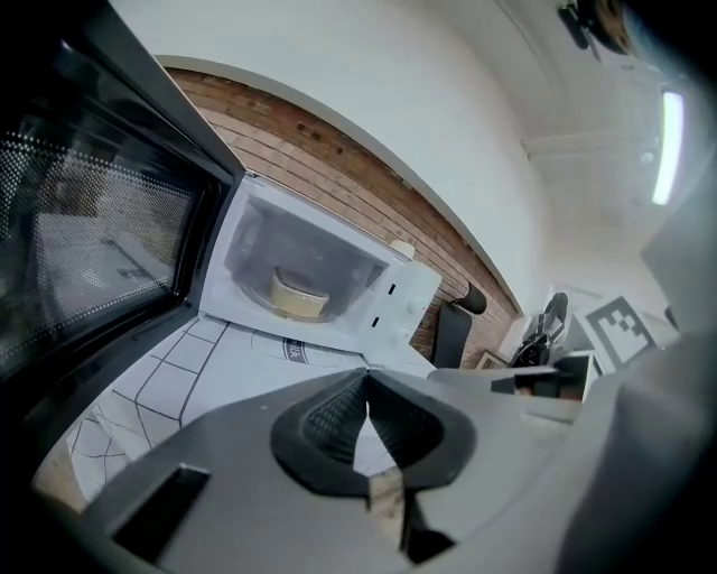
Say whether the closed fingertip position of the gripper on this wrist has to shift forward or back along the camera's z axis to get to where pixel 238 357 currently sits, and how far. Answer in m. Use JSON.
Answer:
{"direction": "forward", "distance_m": 0.100}

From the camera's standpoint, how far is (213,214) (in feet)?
0.54

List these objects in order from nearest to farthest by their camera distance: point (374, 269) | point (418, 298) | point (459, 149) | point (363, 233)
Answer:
point (363, 233)
point (418, 298)
point (374, 269)
point (459, 149)

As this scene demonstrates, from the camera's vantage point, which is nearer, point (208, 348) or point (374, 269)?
point (208, 348)

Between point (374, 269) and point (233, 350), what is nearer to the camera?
point (233, 350)

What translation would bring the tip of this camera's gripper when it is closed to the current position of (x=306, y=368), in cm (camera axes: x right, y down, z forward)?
(-10.1, 8.9, 15.9)

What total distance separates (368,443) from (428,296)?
29.3 cm

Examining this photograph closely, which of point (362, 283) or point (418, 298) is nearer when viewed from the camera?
point (418, 298)

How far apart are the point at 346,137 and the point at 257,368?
0.88 metres

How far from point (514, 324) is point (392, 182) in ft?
8.93

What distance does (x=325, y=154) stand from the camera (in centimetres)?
60.3

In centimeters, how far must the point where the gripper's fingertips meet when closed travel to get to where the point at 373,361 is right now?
26.7

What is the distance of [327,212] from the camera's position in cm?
26.0

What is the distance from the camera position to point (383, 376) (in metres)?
0.10

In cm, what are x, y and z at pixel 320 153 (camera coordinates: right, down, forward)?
(-16.5, -56.2, 59.5)

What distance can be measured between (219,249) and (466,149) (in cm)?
118.4

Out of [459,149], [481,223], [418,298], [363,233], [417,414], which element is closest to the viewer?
[417,414]

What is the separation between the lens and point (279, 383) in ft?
0.69

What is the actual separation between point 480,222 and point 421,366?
0.93 m

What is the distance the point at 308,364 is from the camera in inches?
11.00

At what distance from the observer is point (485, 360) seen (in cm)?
164.9

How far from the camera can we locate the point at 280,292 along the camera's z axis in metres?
0.30

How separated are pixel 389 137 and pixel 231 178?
66.7 centimetres

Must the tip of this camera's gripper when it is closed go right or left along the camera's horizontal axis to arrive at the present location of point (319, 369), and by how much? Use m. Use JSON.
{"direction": "left", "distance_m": 0.081}

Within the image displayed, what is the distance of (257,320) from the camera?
0.869 feet

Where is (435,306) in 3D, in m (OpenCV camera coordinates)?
(0.516, 0.140, 1.103)

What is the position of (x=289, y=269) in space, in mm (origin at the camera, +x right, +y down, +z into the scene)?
(-224, -53, 512)
